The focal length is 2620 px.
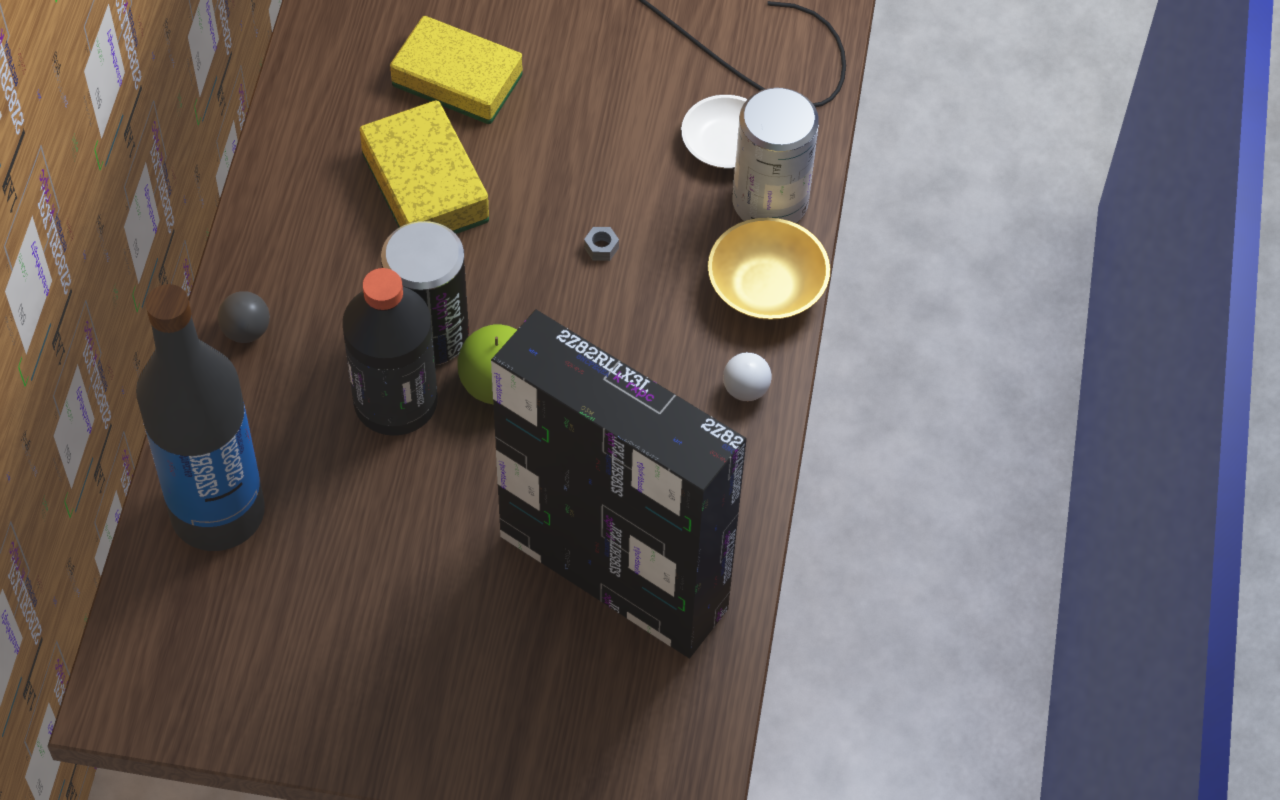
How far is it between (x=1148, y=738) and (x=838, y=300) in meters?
1.177

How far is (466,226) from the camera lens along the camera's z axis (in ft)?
7.364

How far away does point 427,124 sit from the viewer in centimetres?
226.0

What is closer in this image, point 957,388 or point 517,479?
point 517,479

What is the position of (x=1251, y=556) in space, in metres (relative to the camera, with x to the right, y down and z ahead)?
(0.706, 0.181, 3.027)

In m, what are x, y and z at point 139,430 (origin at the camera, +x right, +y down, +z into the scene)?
(-0.538, 0.033, 2.817)

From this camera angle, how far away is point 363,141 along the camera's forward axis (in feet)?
7.415

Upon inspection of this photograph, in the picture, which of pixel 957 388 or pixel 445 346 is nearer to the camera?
pixel 445 346

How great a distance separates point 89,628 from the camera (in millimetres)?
2045

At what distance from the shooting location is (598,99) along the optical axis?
2.326m

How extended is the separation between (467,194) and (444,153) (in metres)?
0.048

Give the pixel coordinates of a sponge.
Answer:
(424, 169)

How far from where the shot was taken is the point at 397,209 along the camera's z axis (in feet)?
7.293

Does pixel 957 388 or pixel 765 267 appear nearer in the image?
pixel 765 267

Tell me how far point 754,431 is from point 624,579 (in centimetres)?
21.1

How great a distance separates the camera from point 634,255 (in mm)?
2239

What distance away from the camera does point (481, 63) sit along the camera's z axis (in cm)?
230.6

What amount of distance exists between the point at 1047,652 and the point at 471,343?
107.6 cm
